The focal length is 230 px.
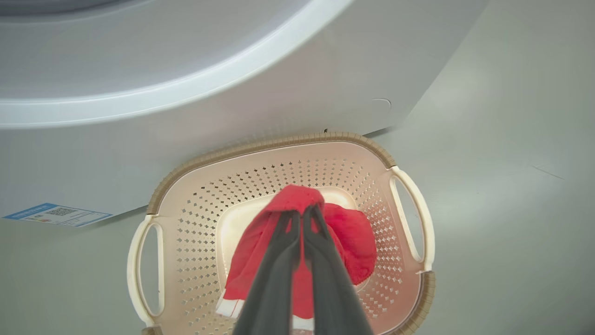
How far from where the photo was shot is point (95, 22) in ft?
0.448

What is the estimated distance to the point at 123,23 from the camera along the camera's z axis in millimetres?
141

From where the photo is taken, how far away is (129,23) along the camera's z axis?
0.467 ft

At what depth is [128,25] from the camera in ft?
0.469

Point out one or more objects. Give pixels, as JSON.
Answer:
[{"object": "blue label", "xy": [56, 213]}, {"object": "red garment", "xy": [353, 232]}]
